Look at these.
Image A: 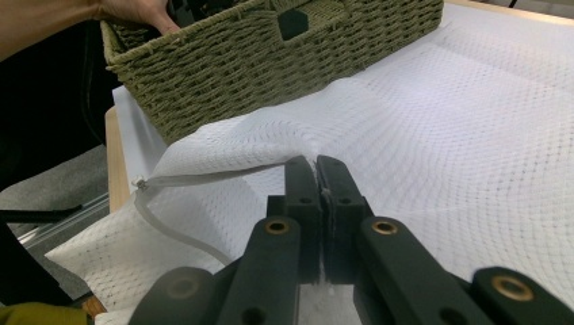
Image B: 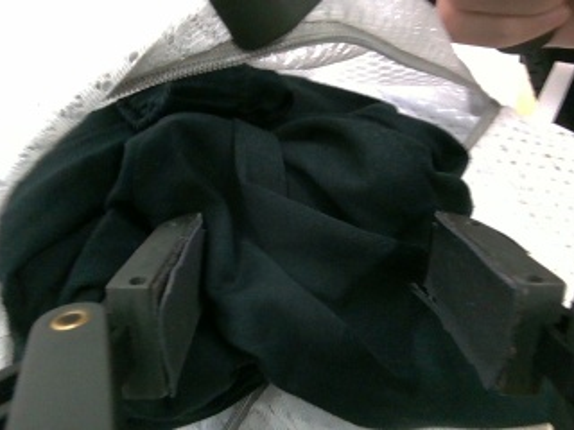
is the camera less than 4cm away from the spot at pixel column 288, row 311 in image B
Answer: No
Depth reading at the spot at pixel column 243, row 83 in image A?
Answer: About 29.5cm
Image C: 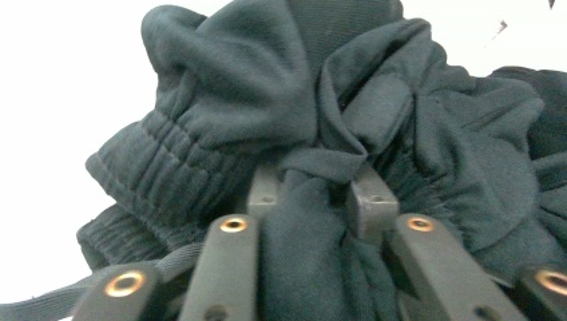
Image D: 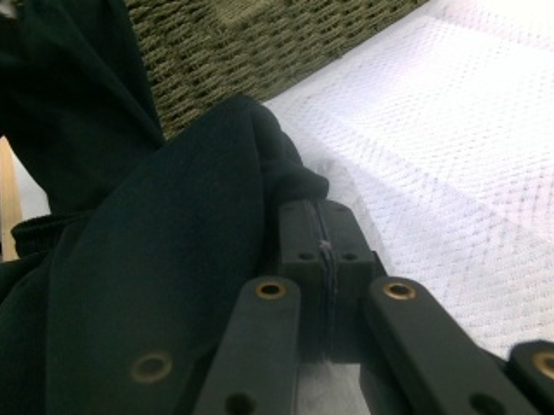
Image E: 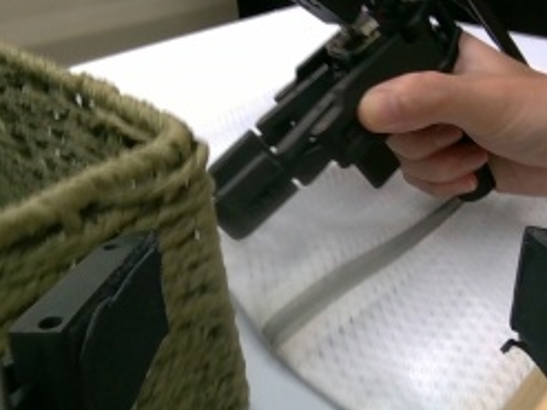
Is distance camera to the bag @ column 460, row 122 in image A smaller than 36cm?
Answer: Yes
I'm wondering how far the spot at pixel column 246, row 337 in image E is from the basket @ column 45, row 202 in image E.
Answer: About 14.3cm
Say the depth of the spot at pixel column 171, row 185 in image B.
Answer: About 8.9cm
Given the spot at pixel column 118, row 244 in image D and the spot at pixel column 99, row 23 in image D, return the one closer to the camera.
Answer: The spot at pixel column 118, row 244 in image D
